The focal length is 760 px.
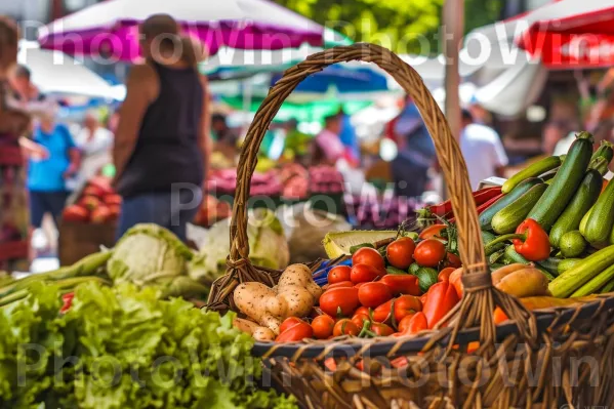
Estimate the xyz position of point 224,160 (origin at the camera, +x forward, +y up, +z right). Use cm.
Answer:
(1147, 67, -124)

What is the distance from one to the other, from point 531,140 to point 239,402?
16018 mm

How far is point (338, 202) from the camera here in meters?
6.96

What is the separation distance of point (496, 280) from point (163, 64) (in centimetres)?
339

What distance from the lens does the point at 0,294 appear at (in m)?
3.19

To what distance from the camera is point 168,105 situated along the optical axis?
16.0 ft

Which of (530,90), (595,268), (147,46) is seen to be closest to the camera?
(595,268)

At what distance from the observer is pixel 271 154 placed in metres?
14.1

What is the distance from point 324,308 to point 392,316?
239 millimetres

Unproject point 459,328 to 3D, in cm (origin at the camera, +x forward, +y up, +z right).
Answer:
(160, -26, 32)

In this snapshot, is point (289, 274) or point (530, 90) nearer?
point (289, 274)

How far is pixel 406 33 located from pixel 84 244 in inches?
366

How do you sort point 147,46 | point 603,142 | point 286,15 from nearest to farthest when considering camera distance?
1. point 603,142
2. point 147,46
3. point 286,15

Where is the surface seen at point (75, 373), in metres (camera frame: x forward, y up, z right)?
(1.55, -0.35, -0.47)

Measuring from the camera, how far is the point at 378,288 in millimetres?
2078

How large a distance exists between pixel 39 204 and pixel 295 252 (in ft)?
21.1

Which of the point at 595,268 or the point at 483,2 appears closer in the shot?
the point at 595,268

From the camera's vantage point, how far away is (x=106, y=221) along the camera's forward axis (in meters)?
6.31

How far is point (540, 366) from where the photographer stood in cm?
166

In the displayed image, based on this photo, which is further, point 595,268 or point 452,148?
point 595,268

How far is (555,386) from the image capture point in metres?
1.71

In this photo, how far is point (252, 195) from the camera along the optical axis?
7.21 metres

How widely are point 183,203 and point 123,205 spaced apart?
402 mm
